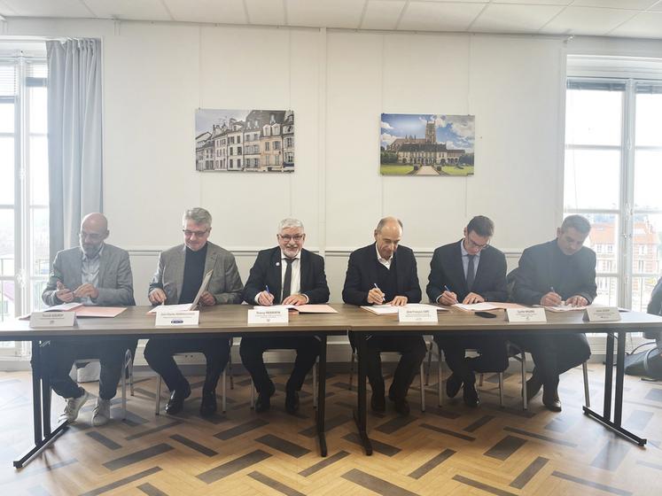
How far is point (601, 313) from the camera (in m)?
2.734
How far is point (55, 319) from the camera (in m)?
2.434
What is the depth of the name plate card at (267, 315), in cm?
258.2
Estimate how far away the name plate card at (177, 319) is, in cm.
252.9
